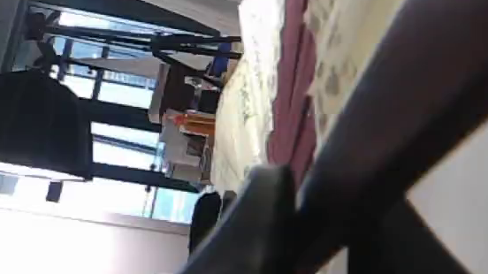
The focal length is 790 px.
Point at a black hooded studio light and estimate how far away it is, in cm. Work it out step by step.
Pixel: (18, 128)
Endpoints: (11, 174), (24, 71)
Size in pixels = √((24 - 11)² + (174 - 71)²) = 104 px
Real size ≈ 47.5 cm
Depth = focal length · real size / size in pixels = 790 · 47.5 / 104 = 360.8 cm
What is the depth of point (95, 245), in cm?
386.1
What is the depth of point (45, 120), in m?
3.662
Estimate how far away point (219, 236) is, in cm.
9.1
